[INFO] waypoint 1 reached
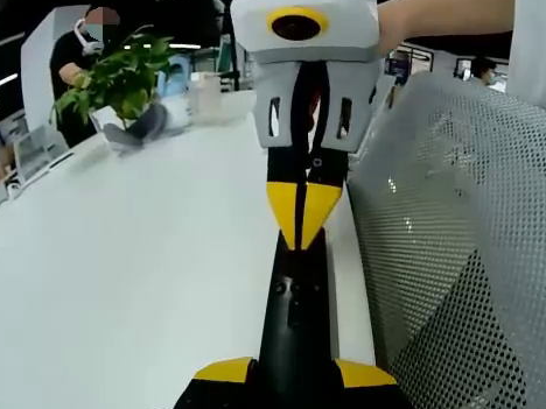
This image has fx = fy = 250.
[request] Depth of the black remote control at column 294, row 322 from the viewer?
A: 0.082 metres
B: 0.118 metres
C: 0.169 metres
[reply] B
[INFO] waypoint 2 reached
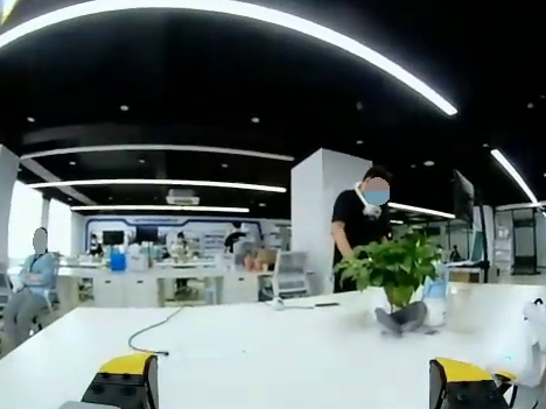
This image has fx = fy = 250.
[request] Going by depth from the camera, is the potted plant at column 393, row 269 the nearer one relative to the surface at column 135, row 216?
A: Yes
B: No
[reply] A
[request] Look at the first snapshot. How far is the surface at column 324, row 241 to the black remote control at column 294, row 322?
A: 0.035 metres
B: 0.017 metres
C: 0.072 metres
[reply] C
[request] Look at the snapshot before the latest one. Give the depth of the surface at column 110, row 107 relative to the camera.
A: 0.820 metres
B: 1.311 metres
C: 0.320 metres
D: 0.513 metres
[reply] D
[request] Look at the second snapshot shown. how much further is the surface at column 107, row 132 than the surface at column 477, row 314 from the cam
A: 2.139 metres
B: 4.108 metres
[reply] A
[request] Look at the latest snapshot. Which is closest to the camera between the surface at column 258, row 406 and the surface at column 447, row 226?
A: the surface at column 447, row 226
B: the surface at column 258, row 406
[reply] B
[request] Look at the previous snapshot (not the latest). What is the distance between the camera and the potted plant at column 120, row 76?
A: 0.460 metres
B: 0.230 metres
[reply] A
